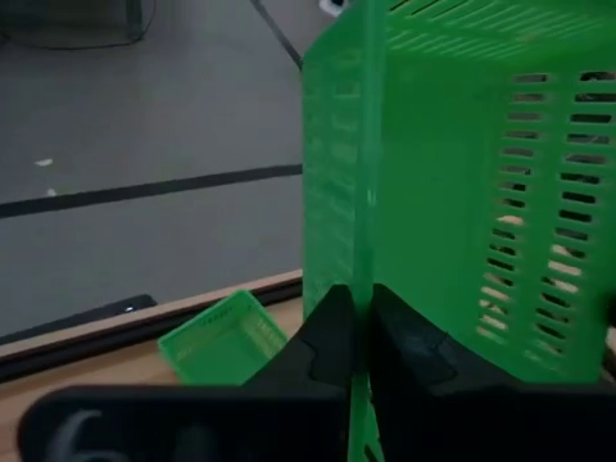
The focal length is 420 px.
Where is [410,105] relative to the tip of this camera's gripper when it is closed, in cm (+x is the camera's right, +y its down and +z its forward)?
(3.2, -7.7, 7.8)

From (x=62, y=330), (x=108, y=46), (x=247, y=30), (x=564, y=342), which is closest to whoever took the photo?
(x=564, y=342)

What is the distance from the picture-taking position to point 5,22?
7.497 feet

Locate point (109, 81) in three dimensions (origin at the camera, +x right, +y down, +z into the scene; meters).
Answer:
(-1.017, -0.767, 2.162)

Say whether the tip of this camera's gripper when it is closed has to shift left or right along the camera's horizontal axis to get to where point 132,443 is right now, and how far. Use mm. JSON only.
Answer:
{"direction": "left", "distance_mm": 29}

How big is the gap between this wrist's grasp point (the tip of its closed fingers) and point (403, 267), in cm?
10.0

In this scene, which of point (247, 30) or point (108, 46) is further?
point (247, 30)

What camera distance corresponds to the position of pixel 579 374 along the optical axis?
0.178 meters

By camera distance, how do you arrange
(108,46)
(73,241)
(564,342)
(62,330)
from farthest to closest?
(108,46), (73,241), (62,330), (564,342)

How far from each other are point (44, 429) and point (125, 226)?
1.707m

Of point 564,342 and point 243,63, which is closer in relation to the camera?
point 564,342

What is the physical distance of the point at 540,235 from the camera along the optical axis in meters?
0.190

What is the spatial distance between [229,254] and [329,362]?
62.40 inches

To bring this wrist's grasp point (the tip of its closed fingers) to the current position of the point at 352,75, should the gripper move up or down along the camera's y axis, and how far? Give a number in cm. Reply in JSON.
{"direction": "up", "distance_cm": 5.8}

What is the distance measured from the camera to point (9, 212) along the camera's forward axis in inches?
60.53

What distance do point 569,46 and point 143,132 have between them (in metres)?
2.038

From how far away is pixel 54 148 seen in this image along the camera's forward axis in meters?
1.785

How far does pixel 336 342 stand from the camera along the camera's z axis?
7.2 cm

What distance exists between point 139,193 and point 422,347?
5.942 ft

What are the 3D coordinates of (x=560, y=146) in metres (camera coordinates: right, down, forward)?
(0.111, -0.037, 0.179)

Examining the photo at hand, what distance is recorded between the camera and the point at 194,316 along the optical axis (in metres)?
0.487

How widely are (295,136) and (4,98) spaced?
1344 millimetres

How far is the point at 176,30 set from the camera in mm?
2653

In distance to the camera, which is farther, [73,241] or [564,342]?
[73,241]

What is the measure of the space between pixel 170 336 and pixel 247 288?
0.127m

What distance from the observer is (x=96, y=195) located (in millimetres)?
1670

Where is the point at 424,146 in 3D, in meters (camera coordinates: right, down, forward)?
(0.055, -0.039, 0.194)
